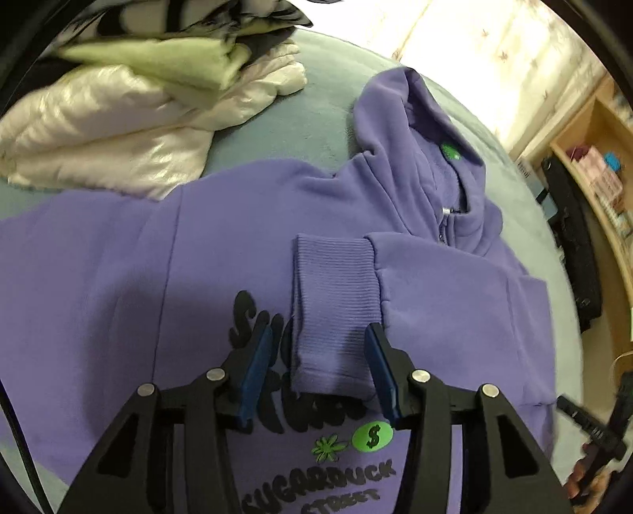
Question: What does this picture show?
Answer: A robot gripper with blue-tipped fingers hovers over a purple hooded top on a pale green surface, with a pile of other fabric items behind it and shelves off to the right.

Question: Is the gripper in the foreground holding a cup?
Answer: No, there's no cup.

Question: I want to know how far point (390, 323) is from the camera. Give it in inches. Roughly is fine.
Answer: 6 inches

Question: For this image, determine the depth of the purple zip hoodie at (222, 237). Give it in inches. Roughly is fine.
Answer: 5 inches

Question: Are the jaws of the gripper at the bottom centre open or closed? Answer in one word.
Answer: Open

